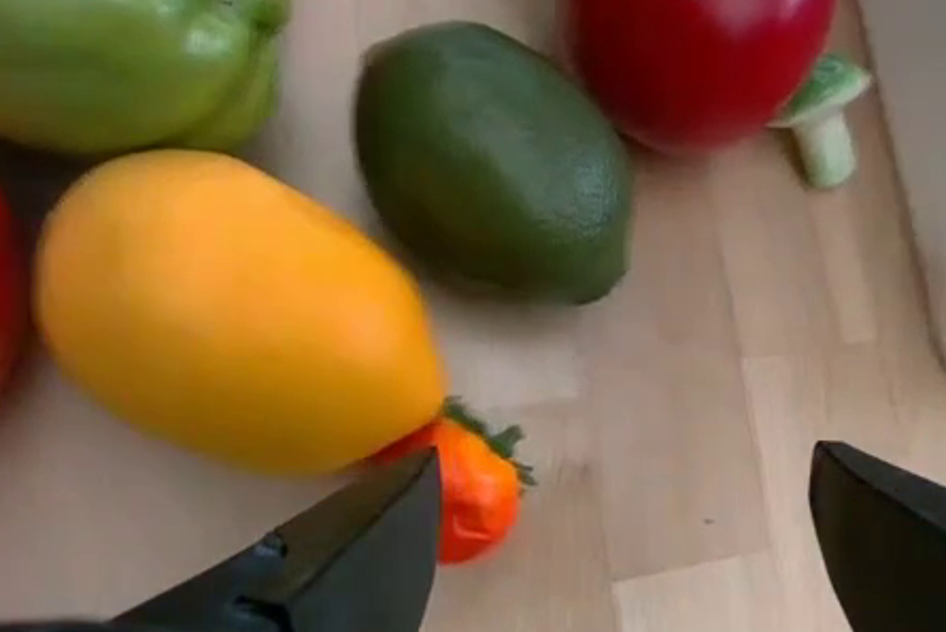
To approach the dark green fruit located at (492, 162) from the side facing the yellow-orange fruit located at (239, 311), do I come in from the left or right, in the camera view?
Left

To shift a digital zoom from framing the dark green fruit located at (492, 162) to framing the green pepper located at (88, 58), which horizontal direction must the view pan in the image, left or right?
Left

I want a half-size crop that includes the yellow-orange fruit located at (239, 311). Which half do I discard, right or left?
Right

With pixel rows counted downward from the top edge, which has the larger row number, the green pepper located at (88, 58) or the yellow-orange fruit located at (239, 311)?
The yellow-orange fruit

